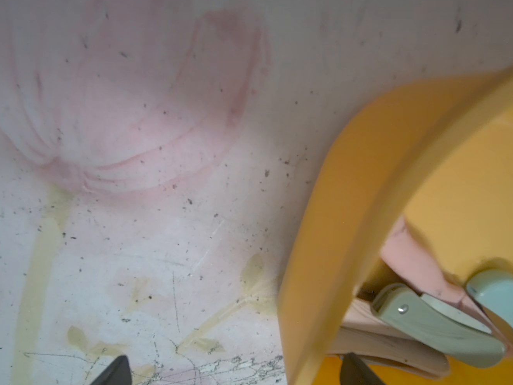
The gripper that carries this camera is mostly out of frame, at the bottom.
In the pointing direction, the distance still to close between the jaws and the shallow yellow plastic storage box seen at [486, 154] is 0.059 metres.
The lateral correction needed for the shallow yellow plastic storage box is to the right.
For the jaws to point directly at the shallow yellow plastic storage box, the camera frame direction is up.
